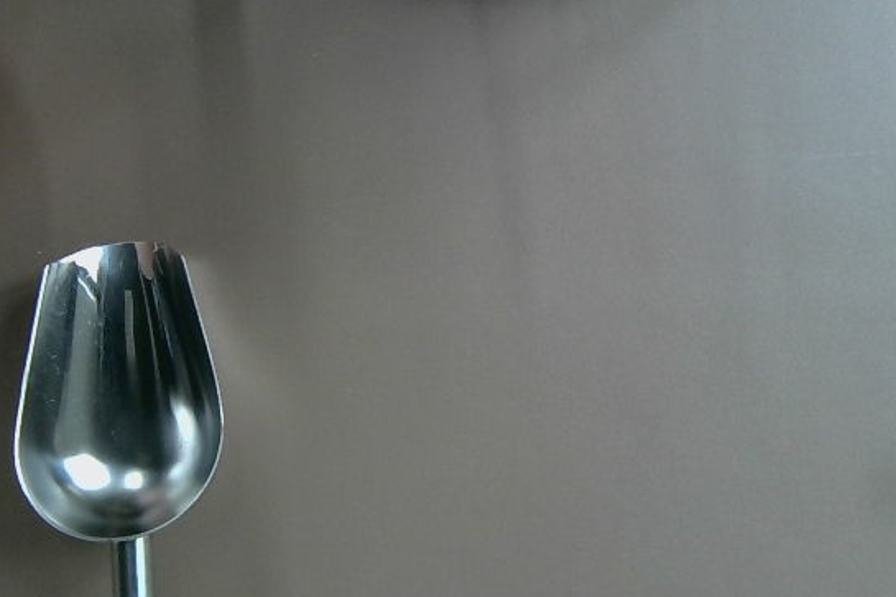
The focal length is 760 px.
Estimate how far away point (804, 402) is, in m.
0.41
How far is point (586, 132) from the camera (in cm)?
40.8
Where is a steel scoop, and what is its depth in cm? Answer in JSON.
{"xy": [119, 403], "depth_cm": 37.3}
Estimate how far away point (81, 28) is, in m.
0.40
